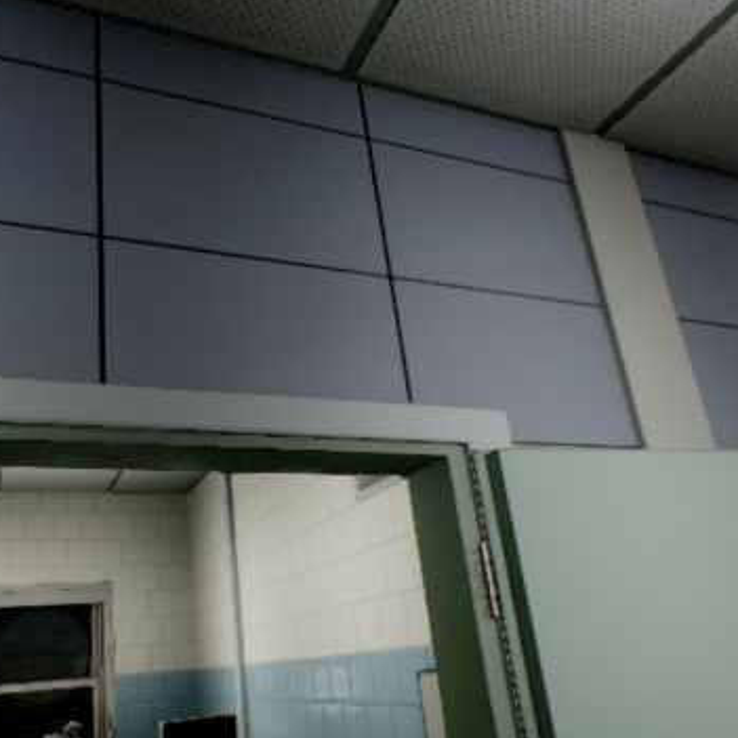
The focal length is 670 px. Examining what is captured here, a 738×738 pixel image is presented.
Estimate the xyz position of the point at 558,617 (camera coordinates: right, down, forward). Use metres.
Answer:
(0.44, 0.60, 1.65)

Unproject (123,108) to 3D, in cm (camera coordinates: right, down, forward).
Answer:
(-66, -68, 180)

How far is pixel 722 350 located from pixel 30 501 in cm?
547

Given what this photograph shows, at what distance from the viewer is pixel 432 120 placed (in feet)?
7.84

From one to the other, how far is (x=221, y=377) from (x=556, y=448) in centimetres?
90

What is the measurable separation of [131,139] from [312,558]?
2.79 metres

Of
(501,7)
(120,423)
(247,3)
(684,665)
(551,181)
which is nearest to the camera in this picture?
(120,423)

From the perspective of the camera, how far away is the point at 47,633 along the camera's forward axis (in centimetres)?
545

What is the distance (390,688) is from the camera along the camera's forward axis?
3099 millimetres

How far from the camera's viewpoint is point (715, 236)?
9.55ft

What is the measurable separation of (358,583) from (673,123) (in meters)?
2.37

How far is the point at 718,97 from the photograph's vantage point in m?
2.67

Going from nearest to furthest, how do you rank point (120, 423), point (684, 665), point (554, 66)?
point (120, 423) < point (684, 665) < point (554, 66)

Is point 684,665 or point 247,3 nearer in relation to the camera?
point 684,665

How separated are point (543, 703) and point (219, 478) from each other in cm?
440

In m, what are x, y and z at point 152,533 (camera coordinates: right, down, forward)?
(-2.12, 1.60, 6.15)

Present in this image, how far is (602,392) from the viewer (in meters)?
2.24

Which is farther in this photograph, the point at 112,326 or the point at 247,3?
the point at 247,3

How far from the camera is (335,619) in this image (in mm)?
3621

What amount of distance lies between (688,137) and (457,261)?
122 cm

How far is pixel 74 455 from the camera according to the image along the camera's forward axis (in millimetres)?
1431

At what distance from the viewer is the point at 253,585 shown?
473 cm

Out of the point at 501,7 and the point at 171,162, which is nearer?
the point at 171,162
